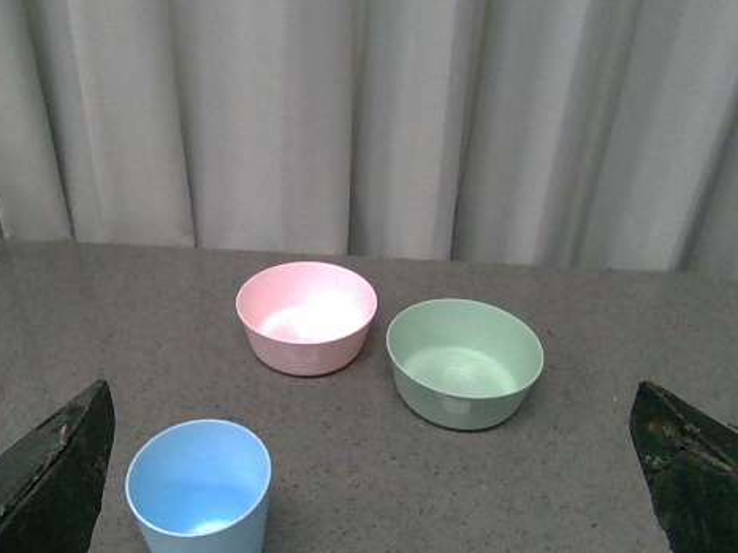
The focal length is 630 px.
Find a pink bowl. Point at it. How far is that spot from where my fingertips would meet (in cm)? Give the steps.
Where the fingertips would meet: at (357, 398), depth ≈ 10.0 cm
Pink bowl: at (304, 312), depth ≈ 58.8 cm
Forward = object depth - fingertip depth = 58.8 - 10.0 = 48.8 cm
Right of the fingertips ≈ -1.1 cm
Down from the fingertips ≈ 3.0 cm
Distance = √(forward² + right² + down²) = √(48.8² + (-1.1)² + 3.0²) = 48.9 cm
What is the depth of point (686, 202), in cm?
63.5
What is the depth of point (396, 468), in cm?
43.7
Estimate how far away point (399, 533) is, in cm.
39.3
